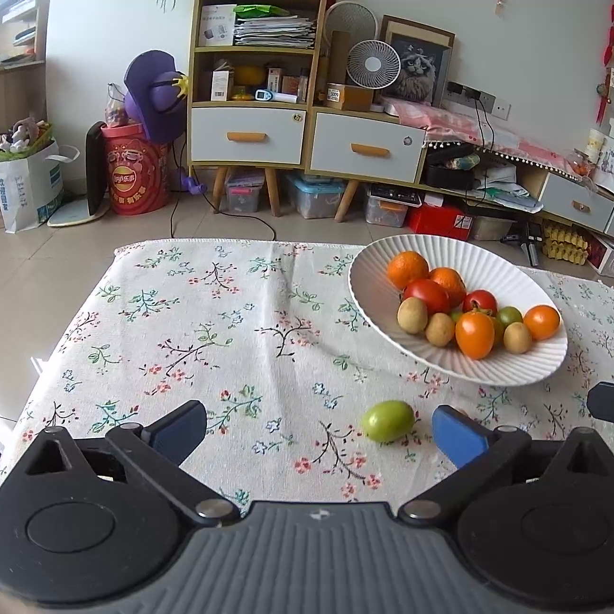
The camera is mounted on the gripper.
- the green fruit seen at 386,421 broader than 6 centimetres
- no
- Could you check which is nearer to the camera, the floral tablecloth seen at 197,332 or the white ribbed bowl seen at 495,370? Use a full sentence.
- Comparing the floral tablecloth seen at 197,332 and the white ribbed bowl seen at 495,370, the smaller distance from the camera belongs to the white ribbed bowl.
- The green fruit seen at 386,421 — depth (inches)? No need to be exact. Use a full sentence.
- Along the camera's viewing axis, the green fruit seen at 386,421 is 8 inches out.
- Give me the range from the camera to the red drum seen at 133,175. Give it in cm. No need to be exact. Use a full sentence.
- From the lens, the red drum seen at 133,175 is about 104 centimetres away.
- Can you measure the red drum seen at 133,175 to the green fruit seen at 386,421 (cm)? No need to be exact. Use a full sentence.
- distance from the red drum seen at 133,175 to the green fruit seen at 386,421 is roughly 123 centimetres
